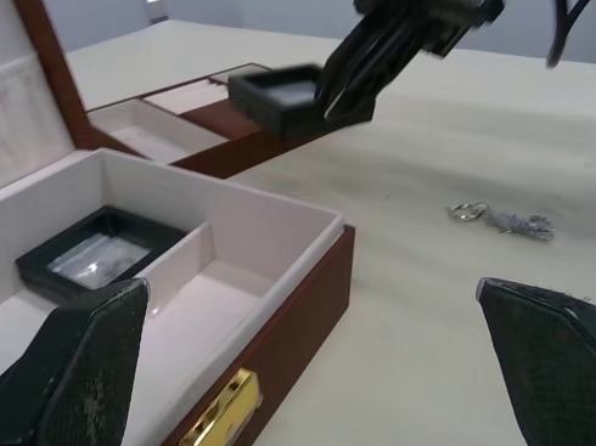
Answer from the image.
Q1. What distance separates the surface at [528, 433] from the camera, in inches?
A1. 3.3

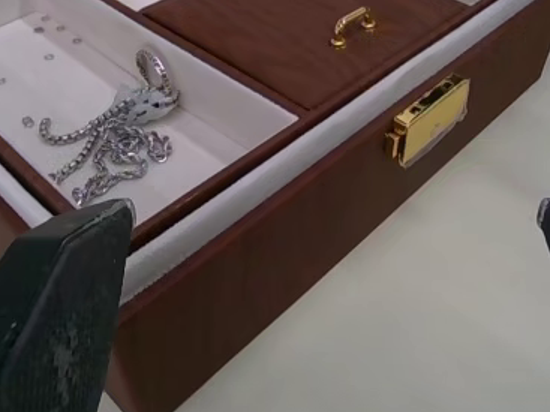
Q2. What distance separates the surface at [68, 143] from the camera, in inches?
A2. 7.7

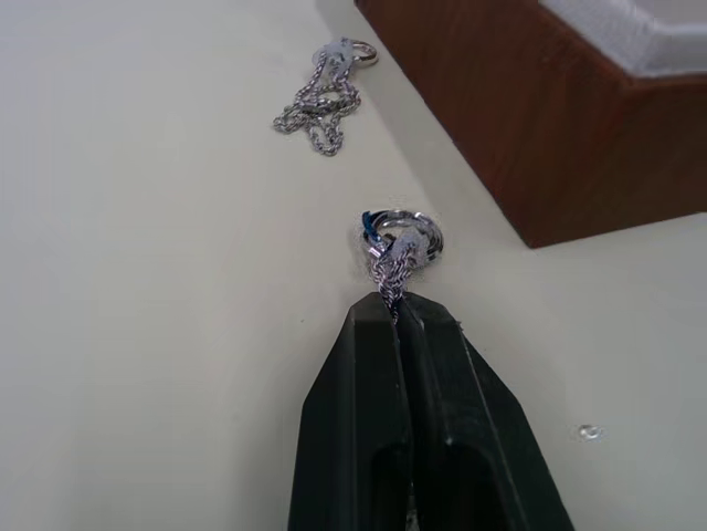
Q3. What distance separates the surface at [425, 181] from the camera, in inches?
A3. 5.6

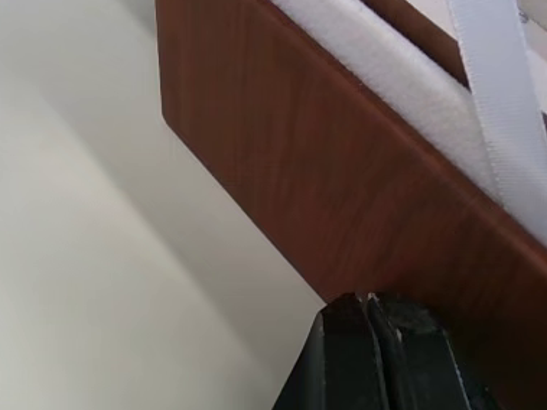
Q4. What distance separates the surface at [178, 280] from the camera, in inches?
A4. 4.9

